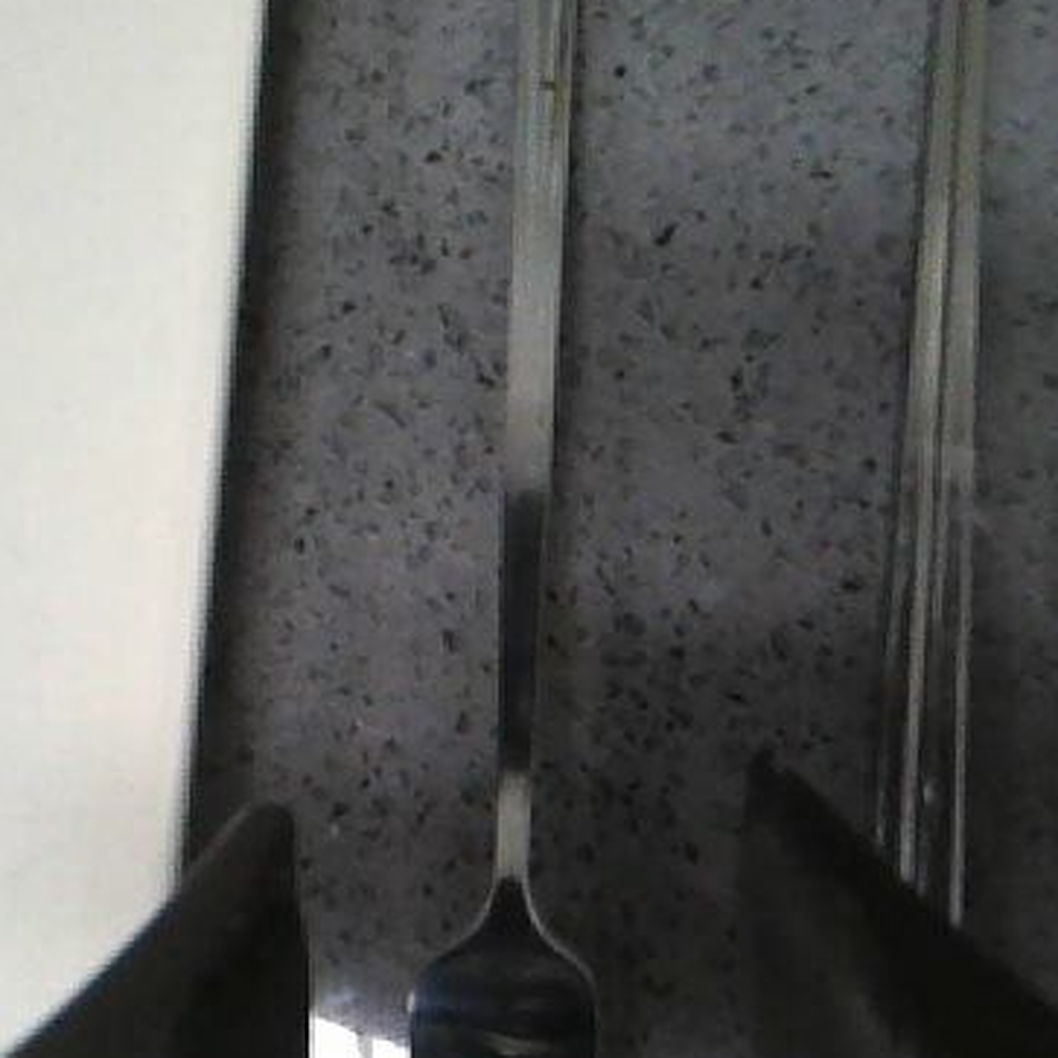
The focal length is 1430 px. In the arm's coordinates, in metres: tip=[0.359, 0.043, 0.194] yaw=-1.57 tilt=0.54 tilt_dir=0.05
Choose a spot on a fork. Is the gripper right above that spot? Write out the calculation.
Fork: at (502, 1006)
Going straight down, the gripper lands at: (547, 846)
Gap right in the picture ≈ -0.006 m
Gap up in the picture ≈ -0.018 m
Picture right, in the arm's axes = (cos(yaw), sin(yaw)) = (cos(-1.57), sin(-1.57)) = (0.001, -1.000)
Picture up, in the arm's axes = (-sin(yaw), cos(yaw)) = (1.000, 0.001)
Move = gap right × picture right + gap up × picture up = -0.006 × (0.001, -1.000) + (-0.018) × (1.000, 0.001) = (-0.018, 0.006) m
Target = tip + move = (0.359, 0.043) + (-0.018, 0.006) = (0.341, 0.049) m
Distance to move = √((-0.018)² + 0.006²) = 0.019 m
Lined up (within 0.02 m)? 0.019 < 0.02, so yes
